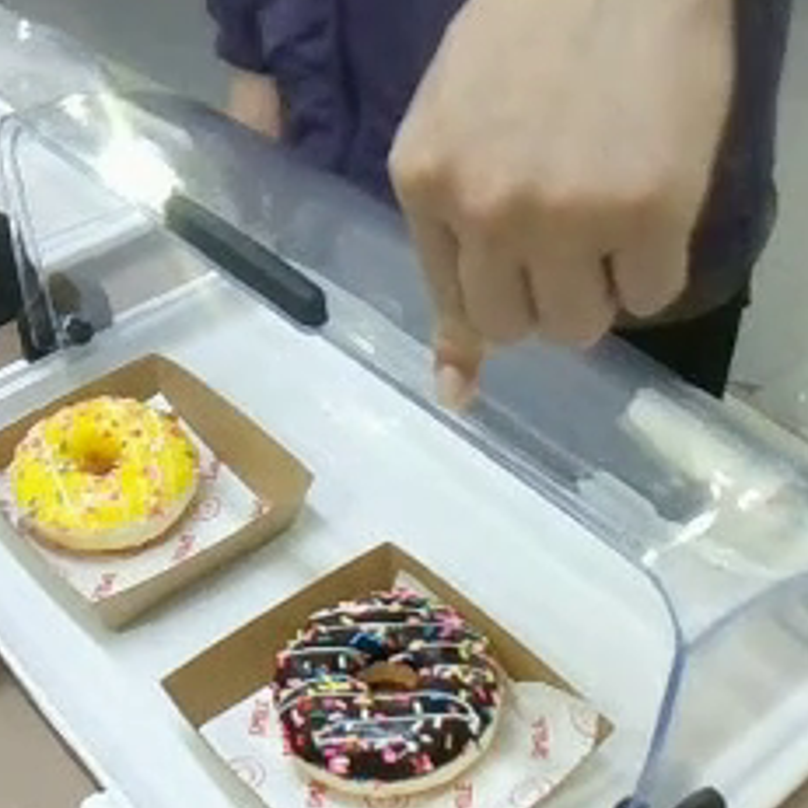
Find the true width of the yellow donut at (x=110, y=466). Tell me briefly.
A grasp on the yellow donut at (x=110, y=466) requires a jaw opening of about 9.2 cm.

